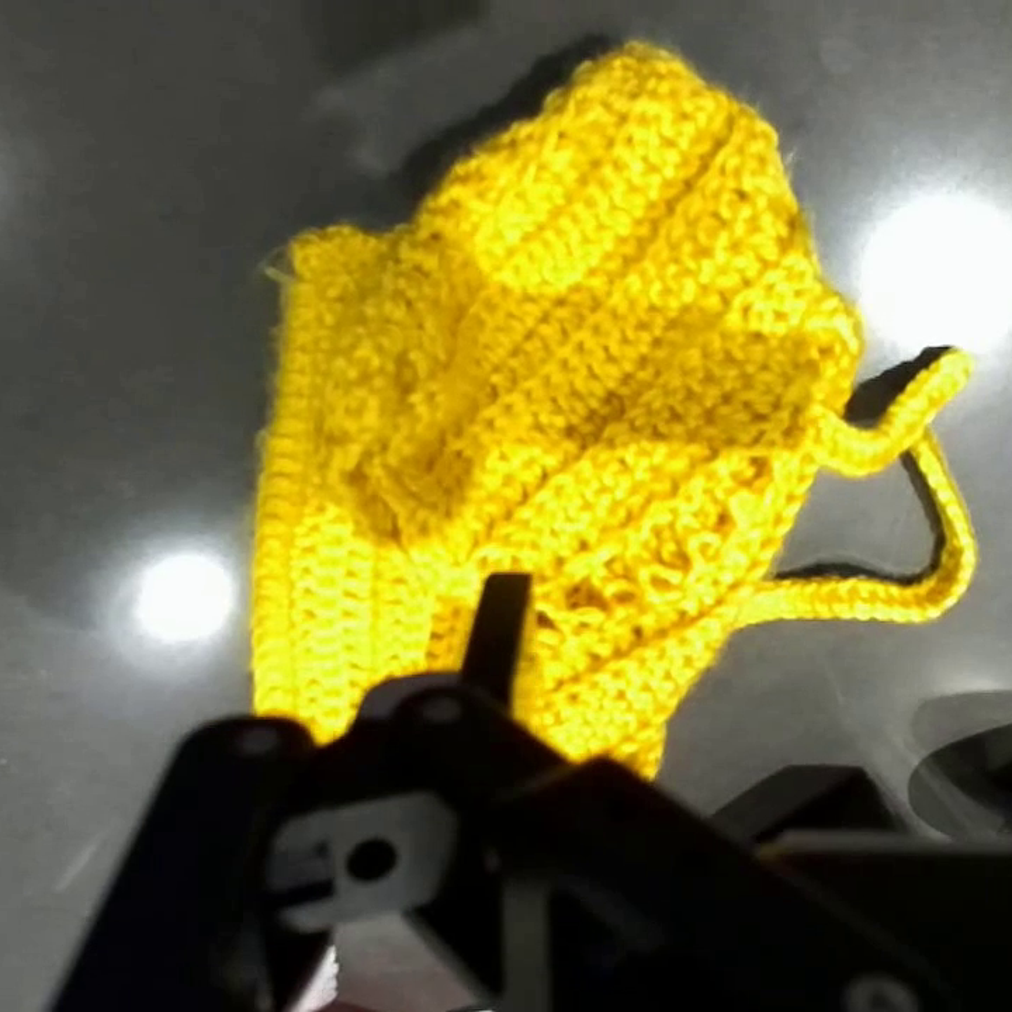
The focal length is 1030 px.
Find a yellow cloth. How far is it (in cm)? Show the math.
Position in the image: (565, 374)
Endpoints: (418, 211), (697, 676)
Size in the image = sqrt((697 - 418)**2 + (676 - 211)**2) = 542 px
Actual size ~ 13.7 cm
Distance from the camera = focal length * actual size / size in the image = 1030 * 13.7 / 542 = 26.0 cm
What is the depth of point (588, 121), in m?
0.244
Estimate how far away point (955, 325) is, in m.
0.299
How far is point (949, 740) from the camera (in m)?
0.340
